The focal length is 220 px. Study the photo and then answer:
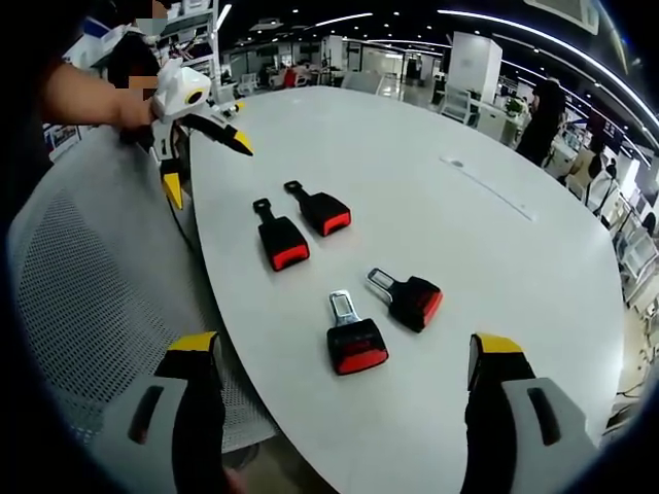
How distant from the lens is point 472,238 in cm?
32.9

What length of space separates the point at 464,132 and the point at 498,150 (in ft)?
0.596

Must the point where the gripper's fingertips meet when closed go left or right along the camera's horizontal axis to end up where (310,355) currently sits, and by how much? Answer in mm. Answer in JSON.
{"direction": "left", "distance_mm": 29}

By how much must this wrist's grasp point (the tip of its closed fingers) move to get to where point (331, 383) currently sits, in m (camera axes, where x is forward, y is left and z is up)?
(0.054, 0.008, -0.068)

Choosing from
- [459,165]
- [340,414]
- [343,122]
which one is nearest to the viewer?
[340,414]

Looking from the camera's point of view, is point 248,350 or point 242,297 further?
point 242,297

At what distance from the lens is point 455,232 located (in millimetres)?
336

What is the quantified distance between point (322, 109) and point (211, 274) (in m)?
0.834

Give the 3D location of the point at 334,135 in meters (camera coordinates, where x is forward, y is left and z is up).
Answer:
(0.602, 0.004, 0.342)

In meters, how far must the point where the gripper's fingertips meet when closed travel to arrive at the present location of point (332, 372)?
0.086

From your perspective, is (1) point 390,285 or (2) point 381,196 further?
(2) point 381,196

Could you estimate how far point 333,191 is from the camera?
0.394 m

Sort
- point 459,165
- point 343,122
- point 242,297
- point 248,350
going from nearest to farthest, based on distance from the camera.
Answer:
point 248,350
point 242,297
point 459,165
point 343,122

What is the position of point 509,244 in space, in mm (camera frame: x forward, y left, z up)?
(326, -338, 6)

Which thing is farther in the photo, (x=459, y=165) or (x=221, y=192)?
(x=459, y=165)

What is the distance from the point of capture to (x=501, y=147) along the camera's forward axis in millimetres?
735

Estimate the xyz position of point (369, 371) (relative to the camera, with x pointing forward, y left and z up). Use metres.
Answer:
(0.189, -0.033, -0.122)

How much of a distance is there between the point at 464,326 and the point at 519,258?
0.718ft

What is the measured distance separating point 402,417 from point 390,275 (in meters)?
0.172

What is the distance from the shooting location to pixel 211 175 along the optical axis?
43.9 cm

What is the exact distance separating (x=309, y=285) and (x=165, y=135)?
0.283 meters

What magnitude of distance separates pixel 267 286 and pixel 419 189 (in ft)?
1.159

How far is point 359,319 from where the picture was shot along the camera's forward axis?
226 millimetres

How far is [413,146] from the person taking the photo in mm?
584

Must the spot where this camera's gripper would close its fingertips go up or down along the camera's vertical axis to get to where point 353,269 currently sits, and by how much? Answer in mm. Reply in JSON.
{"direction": "up", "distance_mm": 35}

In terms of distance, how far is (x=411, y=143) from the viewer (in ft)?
1.958

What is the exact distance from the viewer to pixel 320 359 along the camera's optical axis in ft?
0.643
